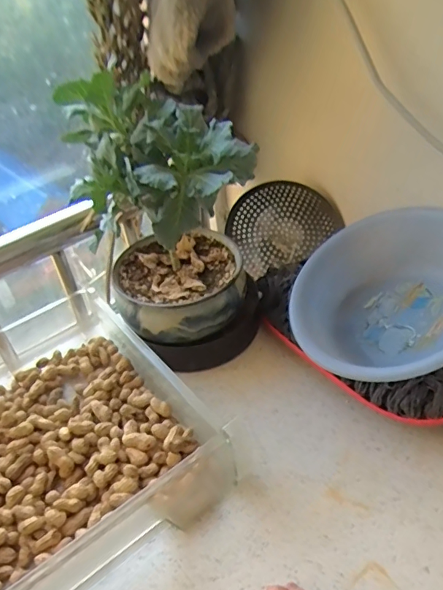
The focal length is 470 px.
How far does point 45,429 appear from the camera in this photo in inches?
24.16

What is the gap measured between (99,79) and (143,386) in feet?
1.32

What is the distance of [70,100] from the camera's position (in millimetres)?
477

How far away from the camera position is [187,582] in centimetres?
47.5

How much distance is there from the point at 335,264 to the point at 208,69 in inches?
13.54

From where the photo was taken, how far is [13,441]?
1.980 ft

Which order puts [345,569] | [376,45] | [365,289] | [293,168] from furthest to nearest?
[293,168]
[365,289]
[376,45]
[345,569]

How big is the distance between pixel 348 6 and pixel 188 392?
49.2 cm

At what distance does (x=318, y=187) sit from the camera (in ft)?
2.35

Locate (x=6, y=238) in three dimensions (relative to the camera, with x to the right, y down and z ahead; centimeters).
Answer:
(-31.1, -8.2, 67.6)

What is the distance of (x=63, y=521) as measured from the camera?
51.4 centimetres

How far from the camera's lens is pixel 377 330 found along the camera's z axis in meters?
0.60

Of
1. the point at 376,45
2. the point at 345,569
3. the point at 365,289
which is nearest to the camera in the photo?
the point at 345,569

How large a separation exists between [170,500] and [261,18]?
63.9 cm

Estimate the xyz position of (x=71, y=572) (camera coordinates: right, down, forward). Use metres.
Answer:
(-0.140, 0.259, 0.435)

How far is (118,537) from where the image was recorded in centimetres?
45.3

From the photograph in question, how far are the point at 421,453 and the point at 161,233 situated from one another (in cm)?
39.9

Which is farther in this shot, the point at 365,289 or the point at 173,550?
the point at 365,289

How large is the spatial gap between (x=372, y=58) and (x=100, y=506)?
0.59m

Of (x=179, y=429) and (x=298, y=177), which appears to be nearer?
(x=179, y=429)

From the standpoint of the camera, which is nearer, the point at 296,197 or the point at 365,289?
the point at 365,289

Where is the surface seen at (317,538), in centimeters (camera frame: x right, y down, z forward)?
(10.2, 25.9, 49.7)

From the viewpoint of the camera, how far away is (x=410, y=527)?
493 mm
